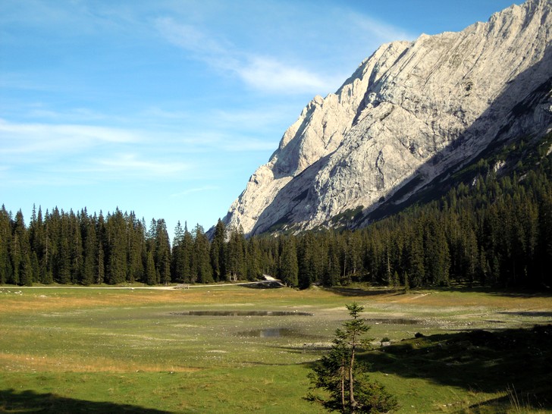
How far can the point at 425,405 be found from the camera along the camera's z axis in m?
25.6

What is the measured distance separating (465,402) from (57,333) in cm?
4119

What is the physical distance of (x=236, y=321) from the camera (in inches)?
2699

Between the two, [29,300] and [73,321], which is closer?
[73,321]

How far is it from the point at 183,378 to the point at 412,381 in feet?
47.5

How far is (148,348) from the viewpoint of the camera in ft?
142

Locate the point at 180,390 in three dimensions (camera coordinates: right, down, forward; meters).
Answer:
(-5.45, 10.49, 27.17)

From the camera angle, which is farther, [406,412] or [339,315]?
[339,315]

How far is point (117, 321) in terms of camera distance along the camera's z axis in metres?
64.6

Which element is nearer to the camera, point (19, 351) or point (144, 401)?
point (144, 401)

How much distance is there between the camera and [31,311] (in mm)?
68750

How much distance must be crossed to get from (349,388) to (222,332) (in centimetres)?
4126

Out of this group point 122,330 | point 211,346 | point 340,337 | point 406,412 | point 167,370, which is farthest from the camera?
point 122,330

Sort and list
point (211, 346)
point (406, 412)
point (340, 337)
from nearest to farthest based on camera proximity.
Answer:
point (340, 337), point (406, 412), point (211, 346)

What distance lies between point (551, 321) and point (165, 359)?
51042 millimetres

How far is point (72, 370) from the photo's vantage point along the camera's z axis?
30875 millimetres

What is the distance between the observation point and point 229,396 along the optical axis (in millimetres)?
26469

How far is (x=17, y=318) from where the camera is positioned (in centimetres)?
6050

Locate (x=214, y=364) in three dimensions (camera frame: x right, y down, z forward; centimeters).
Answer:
(-473, 1203, 3628)

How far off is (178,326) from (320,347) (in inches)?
914

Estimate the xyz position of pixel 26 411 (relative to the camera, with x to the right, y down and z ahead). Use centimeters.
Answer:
(-1119, 918, 2131)

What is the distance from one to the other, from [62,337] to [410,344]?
33093 millimetres

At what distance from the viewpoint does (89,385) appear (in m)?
27.0
